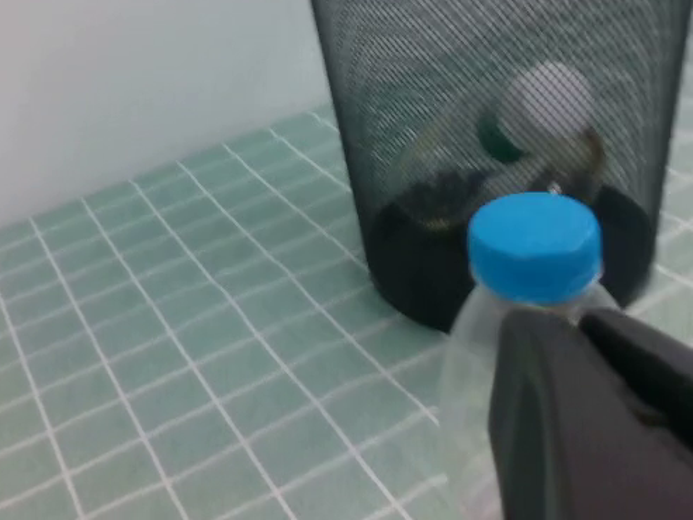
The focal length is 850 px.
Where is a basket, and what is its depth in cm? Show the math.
Pixel: (496, 56)
Edge pixels: (331, 88), (678, 88)
Apparent size = 678 - 331 = 347 px
True size: about 17.3 cm
Distance from the camera = focal length * true size / apparent size = 850 * 17.3 / 347 = 42.4 cm
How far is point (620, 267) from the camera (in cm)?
47.4
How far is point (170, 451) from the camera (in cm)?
48.0
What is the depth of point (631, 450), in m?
0.076
